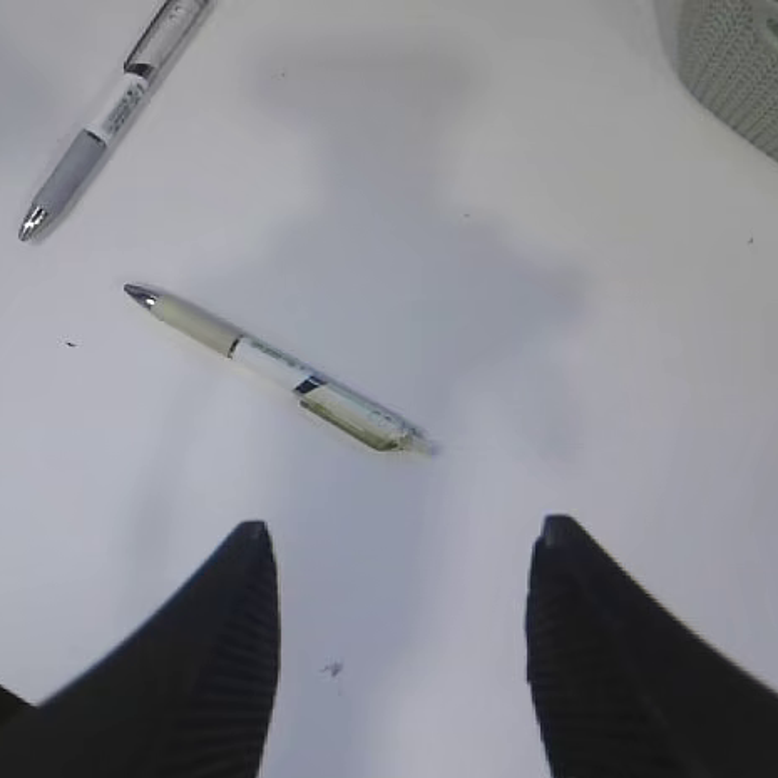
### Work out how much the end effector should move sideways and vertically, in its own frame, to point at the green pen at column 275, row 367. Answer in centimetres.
Go 4.9 centimetres to the left and 7.1 centimetres down.

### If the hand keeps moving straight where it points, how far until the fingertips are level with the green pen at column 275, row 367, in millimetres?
Estimated 220 millimetres.

